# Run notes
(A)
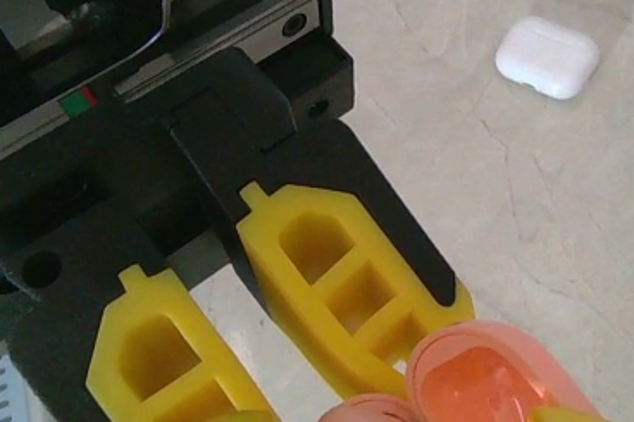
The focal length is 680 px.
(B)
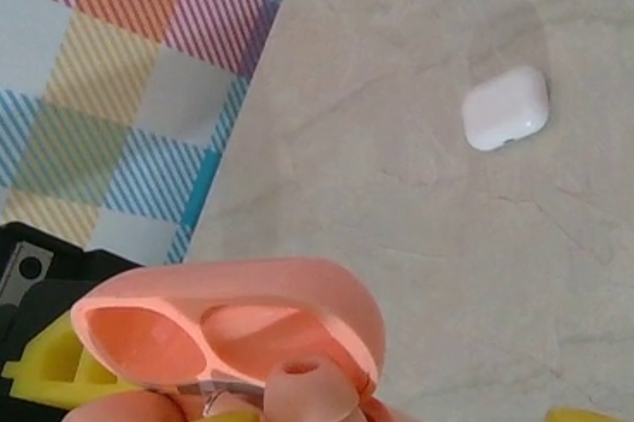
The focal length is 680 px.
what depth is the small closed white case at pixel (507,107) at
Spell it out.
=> Forty-two centimetres
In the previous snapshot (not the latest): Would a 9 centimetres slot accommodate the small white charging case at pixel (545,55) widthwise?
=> Yes
